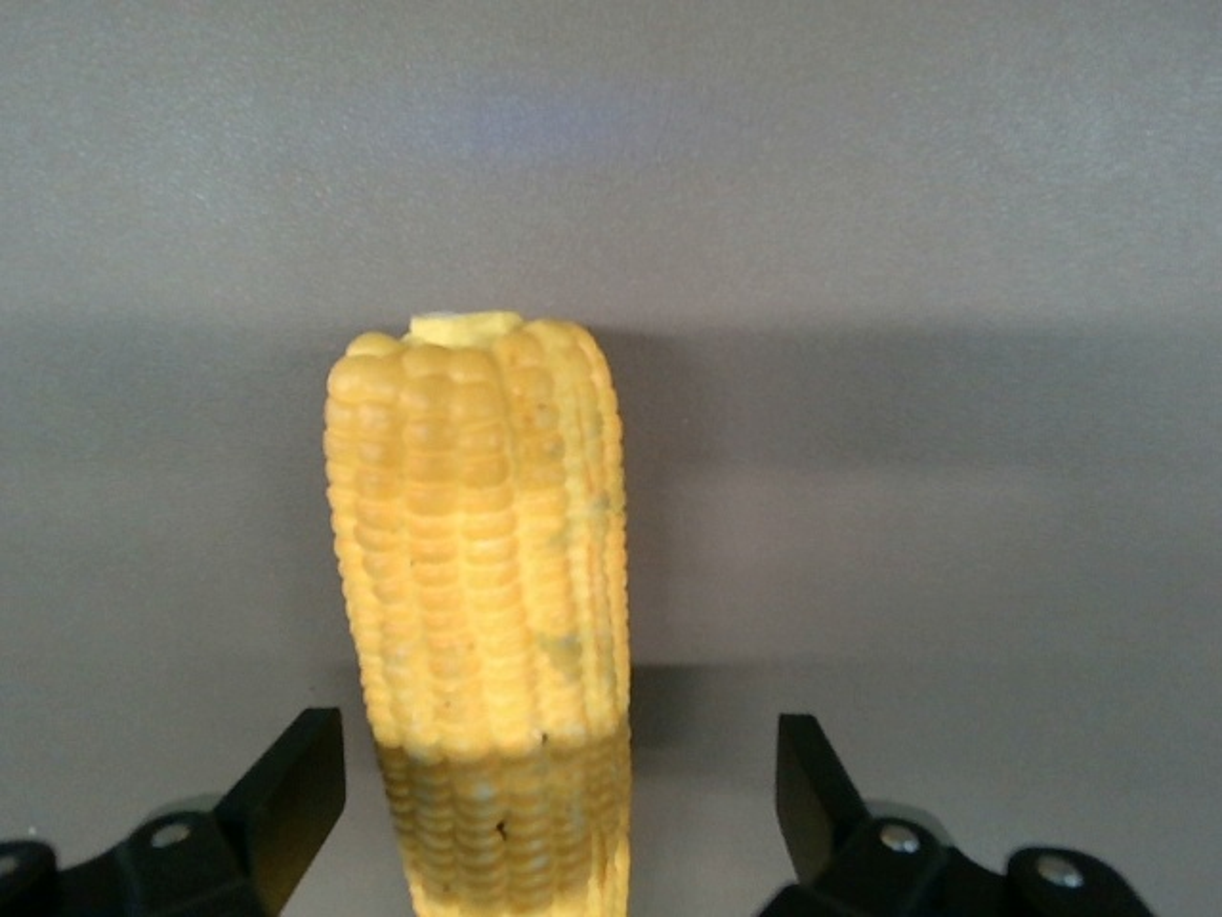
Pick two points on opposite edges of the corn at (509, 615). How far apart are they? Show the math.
Real span ≈ 4.6 cm
Endpoints: (349, 620), (626, 612)
Apparent span = √((626 − 349)² + (620 − 612)²) = 277 px
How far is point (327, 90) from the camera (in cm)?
13.3
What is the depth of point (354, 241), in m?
0.140
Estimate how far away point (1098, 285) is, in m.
0.141
